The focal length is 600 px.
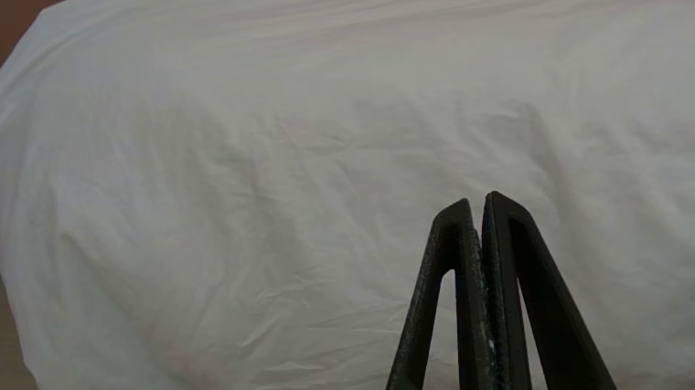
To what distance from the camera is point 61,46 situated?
827mm

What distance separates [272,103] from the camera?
0.65 meters

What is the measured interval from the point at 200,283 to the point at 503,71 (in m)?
0.39

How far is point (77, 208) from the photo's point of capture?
69.1cm

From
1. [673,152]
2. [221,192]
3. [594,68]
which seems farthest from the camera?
[221,192]

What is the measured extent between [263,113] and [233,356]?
10.55 inches

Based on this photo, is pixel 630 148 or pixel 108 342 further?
pixel 108 342

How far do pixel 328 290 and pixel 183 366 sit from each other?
215mm

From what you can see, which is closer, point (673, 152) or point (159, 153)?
point (673, 152)

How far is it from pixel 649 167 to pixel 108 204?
561 mm

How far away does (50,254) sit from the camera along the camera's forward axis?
707 millimetres

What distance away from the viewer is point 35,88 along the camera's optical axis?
79.1cm

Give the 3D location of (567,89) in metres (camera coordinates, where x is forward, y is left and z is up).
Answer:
(0.559, -0.213, 0.102)

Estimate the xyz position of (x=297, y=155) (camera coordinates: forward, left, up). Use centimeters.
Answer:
(62.8, 4.8, 3.9)

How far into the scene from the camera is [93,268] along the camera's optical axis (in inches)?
27.14

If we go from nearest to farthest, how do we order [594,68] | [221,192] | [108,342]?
1. [594,68]
2. [221,192]
3. [108,342]

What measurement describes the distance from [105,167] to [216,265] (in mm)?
168

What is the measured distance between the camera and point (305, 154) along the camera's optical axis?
0.63 m

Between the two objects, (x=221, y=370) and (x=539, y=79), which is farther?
(x=221, y=370)

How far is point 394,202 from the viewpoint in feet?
1.95

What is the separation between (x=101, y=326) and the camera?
71.1cm

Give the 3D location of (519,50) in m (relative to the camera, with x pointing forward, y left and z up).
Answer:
(0.606, -0.179, 0.148)

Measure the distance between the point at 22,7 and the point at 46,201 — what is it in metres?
1.23
